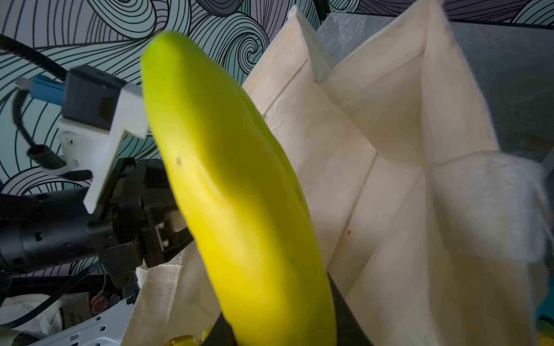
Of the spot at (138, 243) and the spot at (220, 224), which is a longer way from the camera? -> The spot at (138, 243)
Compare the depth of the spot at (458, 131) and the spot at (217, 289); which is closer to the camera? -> The spot at (217, 289)
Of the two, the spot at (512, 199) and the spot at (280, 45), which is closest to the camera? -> The spot at (512, 199)
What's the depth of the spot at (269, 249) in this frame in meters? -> 0.054 metres
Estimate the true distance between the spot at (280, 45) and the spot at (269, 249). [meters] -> 0.143 metres
